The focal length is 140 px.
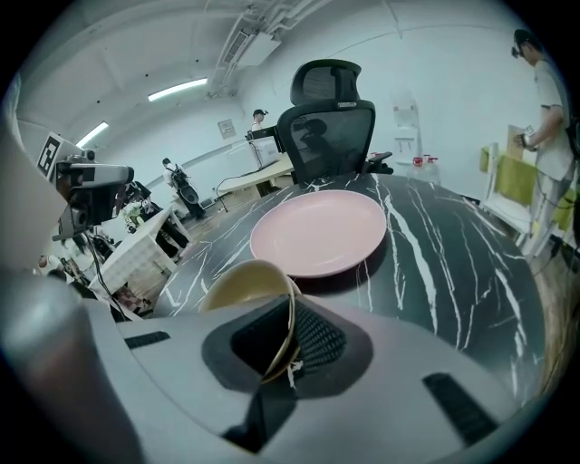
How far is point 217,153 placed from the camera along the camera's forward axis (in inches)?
142.49

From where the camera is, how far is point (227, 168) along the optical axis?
3966 mm

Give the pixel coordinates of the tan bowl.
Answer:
(242, 279)

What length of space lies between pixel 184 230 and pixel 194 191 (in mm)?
1886

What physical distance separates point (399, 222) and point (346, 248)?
124 millimetres

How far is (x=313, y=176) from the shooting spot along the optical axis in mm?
575

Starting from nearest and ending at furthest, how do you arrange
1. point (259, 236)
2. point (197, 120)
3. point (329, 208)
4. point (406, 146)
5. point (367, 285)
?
point (367, 285) → point (259, 236) → point (329, 208) → point (406, 146) → point (197, 120)

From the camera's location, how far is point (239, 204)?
9.883 feet

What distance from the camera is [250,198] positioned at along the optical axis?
10.045 ft

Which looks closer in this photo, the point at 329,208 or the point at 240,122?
the point at 329,208

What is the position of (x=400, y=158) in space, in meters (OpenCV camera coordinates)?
(1.310, -0.867, 1.284)

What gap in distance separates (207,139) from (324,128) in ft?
14.705

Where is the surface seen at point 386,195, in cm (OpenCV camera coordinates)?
(24.2, -8.9, 30.3)

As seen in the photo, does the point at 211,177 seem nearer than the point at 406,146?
No

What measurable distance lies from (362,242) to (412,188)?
0.888 ft

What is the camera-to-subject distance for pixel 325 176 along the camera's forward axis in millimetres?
619

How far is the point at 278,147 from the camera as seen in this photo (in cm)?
211.7

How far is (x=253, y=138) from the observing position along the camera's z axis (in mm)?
1911
